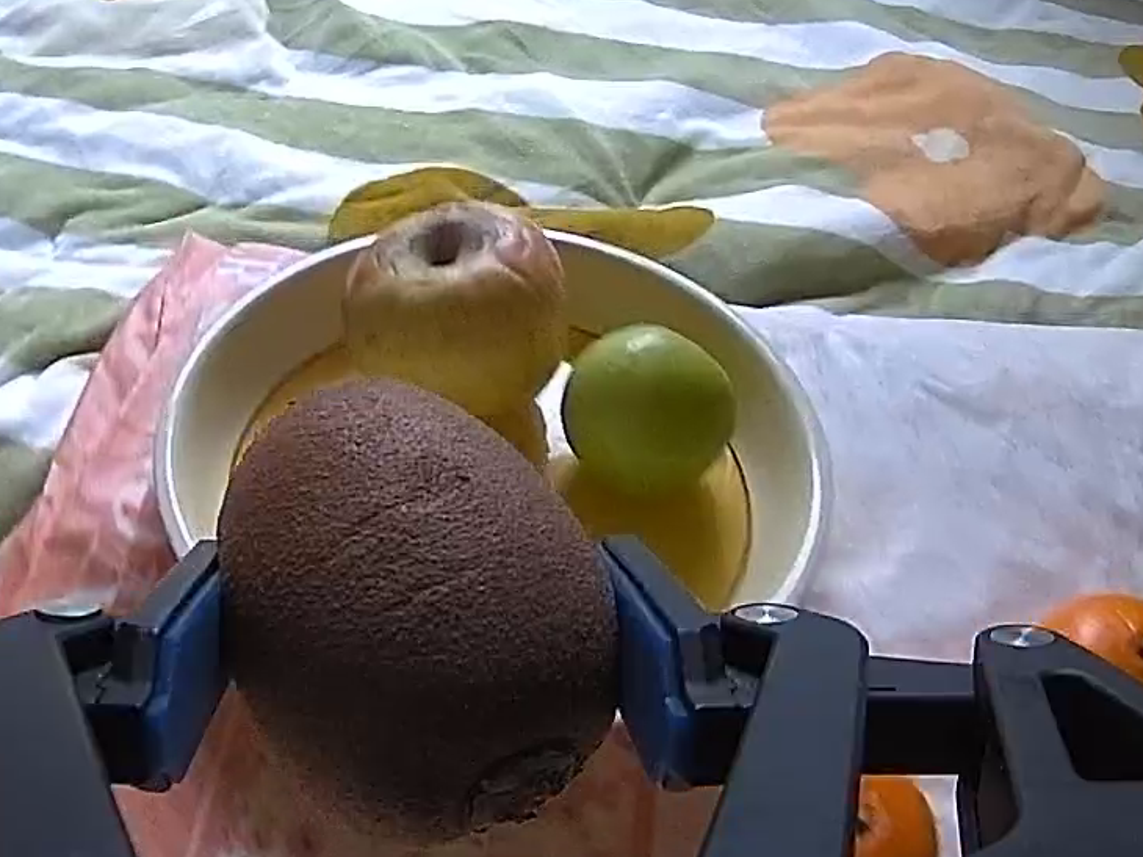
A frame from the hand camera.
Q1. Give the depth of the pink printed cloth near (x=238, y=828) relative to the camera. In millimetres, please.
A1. 275 mm

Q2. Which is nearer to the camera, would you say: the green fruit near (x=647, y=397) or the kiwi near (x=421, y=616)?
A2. the kiwi

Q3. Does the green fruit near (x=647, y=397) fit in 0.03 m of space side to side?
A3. no

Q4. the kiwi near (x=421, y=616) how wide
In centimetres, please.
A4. 6 cm

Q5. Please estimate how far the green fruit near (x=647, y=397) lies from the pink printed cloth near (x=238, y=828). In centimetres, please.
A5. 17 cm

